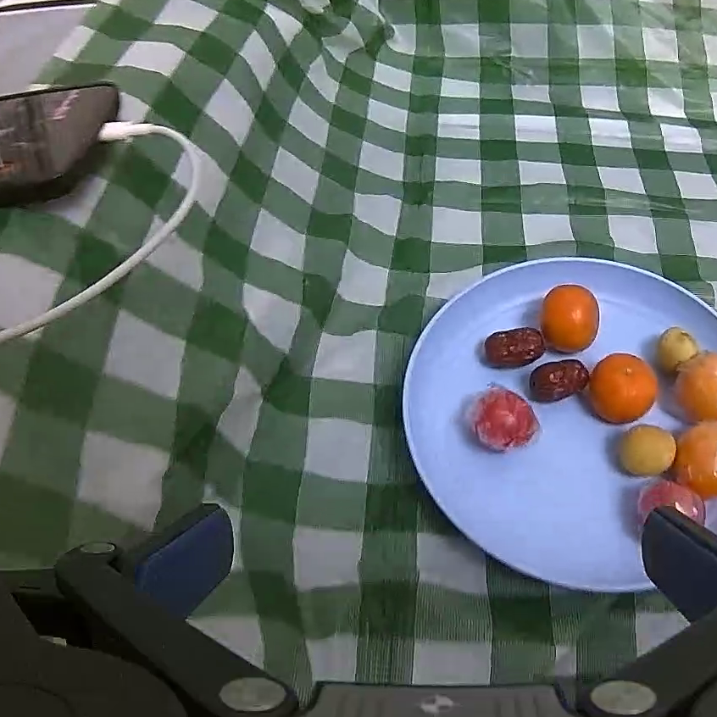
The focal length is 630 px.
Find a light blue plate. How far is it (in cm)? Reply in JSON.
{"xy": [552, 505], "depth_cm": 29.7}
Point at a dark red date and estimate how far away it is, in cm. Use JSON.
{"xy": [561, 379], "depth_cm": 32.2}
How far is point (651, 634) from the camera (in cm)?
26.0
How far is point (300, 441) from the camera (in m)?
0.301
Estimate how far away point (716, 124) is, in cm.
49.1
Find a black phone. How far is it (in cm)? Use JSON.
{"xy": [15, 150], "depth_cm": 21.5}
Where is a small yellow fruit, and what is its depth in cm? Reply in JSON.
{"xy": [646, 448], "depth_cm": 29.7}
